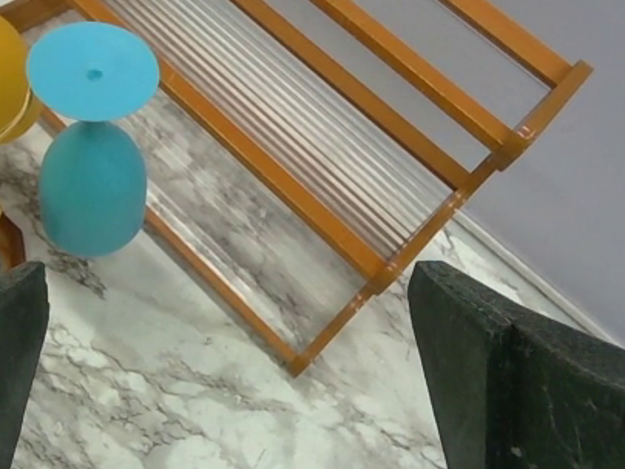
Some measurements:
Input: What's the as-the-crow-flies distance from pixel column 354, row 107 to pixel column 420, row 437? Measure in millimeters. Return JSON.
Output: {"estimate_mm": 307}
Input: What's the as-the-crow-flies distance from pixel column 423, row 460 to pixel column 256, row 361? Measure in millimeters. Return JSON.
Output: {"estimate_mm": 174}
Input: What's the as-the-crow-flies distance from pixel column 227, row 304 to pixel column 411, row 332? Measure in millimeters. Return JSON.
Output: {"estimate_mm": 188}
Input: What's the camera depth reading for pixel column 227, row 304? Measure in millimeters. Return JSON.
Output: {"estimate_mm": 575}
Input: Is pixel column 354, row 107 nearer the camera than pixel column 411, row 332, or is it the reverse? Return JSON.
Output: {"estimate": "pixel column 354, row 107"}
Input: What distance separates pixel column 420, row 437 from the camera? Measure in millimeters. Return JSON.
Output: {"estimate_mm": 580}
Input: Depth reading at pixel column 423, row 460? Measure in millimeters. Return JSON.
Output: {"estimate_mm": 571}
Input: Give me the depth of pixel column 16, row 175. Measure in millimeters. Return JSON.
Output: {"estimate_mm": 571}
